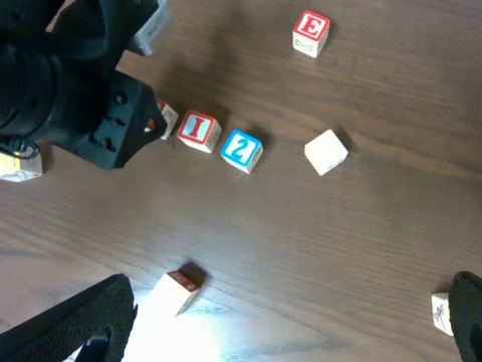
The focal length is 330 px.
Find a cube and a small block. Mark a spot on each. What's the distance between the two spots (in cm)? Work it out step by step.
Cube: at (241, 152), depth ≈ 31.3 cm
Small block: at (440, 298), depth ≈ 29.2 cm
Difference in the image plane ≈ 22.5 cm
Depth difference = 31.3 − 29.2 = 2.1 cm
Distance = √(difference in the image plane² + depth difference²) = √(22.5² + 2.1²) = 22.6 cm
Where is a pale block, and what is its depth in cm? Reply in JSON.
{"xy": [15, 170], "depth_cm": 31.8}
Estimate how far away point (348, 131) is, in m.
0.346
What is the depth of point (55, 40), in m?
0.195
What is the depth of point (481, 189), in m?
0.329
